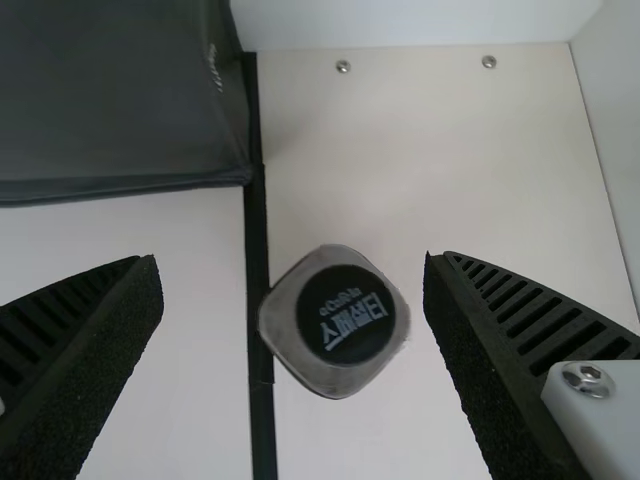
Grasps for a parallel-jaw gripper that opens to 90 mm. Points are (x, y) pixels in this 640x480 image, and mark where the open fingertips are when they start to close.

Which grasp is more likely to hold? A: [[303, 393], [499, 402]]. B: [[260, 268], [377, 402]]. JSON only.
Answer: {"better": "B", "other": "slips"}

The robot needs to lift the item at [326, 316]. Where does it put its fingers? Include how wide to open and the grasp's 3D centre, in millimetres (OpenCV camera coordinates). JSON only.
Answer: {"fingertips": [[264, 384], [387, 266]], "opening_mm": 75, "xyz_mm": [3, 37, 174]}

